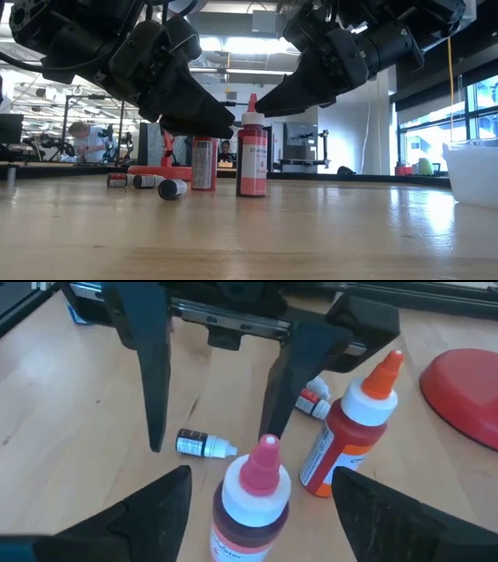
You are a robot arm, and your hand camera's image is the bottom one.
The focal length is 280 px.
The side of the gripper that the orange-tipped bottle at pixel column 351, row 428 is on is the right.
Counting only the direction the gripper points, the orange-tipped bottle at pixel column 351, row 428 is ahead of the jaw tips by 5.5 cm.
